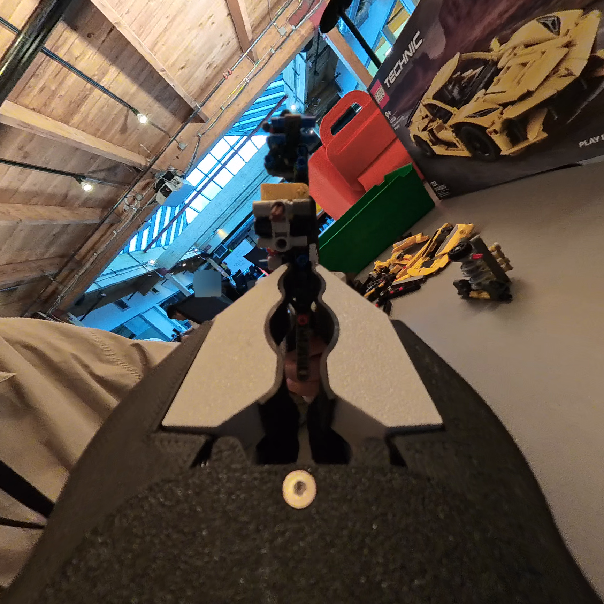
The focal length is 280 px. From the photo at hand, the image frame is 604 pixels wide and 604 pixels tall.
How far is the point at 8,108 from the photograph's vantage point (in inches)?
97.66

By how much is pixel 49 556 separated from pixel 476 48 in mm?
491

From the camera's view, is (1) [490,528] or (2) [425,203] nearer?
(1) [490,528]

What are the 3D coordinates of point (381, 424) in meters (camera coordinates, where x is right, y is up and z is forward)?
(0.018, -0.028, 0.064)

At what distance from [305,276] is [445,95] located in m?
0.428

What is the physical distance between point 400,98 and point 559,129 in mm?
253

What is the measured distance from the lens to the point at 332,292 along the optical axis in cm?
11.0

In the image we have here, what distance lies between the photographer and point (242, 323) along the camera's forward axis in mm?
95

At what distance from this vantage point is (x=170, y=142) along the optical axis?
4411 mm

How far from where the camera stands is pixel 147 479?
0.056 meters

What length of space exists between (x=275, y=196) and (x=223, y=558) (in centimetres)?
12.2

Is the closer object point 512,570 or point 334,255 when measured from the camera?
point 512,570

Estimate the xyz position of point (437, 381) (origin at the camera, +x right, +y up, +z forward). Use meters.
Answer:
(0.036, -0.021, 0.074)

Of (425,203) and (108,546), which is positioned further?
(425,203)

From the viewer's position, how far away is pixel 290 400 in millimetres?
345

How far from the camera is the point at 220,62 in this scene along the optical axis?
4.208 meters

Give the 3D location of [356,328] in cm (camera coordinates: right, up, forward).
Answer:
(1.8, -0.8, 9.2)

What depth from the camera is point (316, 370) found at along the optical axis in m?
0.245

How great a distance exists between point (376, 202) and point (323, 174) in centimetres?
28.5

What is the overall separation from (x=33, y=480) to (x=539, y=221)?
600 millimetres

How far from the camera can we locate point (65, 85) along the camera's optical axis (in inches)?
112.00
